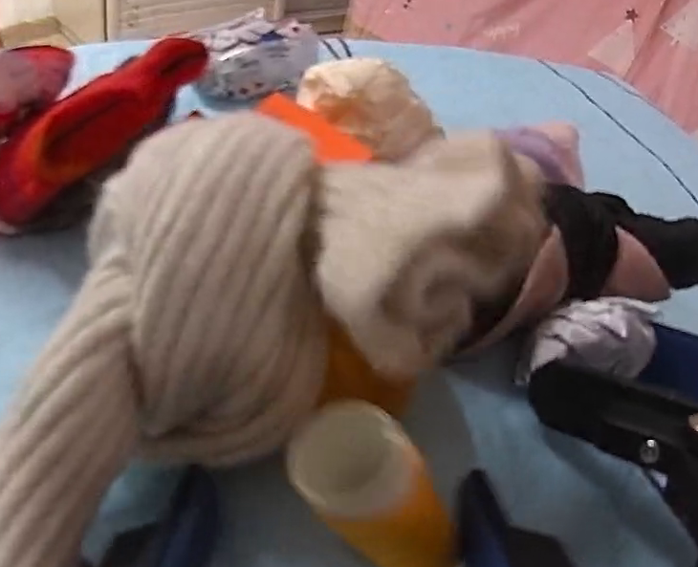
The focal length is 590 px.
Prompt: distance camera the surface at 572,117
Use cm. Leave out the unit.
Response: 33.2

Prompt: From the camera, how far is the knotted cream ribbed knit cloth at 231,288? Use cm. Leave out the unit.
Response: 9.4

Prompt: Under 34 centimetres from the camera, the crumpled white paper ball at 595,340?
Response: yes

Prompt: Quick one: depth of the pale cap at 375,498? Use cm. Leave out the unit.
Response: 8.9

